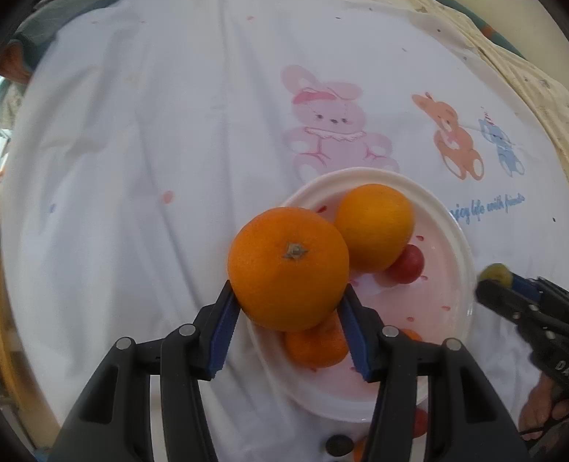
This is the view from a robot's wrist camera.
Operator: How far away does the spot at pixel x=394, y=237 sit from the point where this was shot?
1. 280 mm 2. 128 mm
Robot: 2. 128 mm
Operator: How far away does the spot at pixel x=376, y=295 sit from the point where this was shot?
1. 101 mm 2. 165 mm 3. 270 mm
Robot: 2. 165 mm
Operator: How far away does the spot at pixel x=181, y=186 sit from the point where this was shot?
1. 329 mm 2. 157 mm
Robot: 2. 157 mm
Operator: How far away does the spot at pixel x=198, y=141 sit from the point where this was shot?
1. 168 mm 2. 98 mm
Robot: 1. 168 mm
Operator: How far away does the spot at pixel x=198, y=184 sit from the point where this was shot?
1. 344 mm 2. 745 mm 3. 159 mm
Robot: 3. 159 mm
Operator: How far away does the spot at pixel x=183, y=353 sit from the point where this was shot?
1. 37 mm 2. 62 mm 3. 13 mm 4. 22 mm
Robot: 2. 62 mm
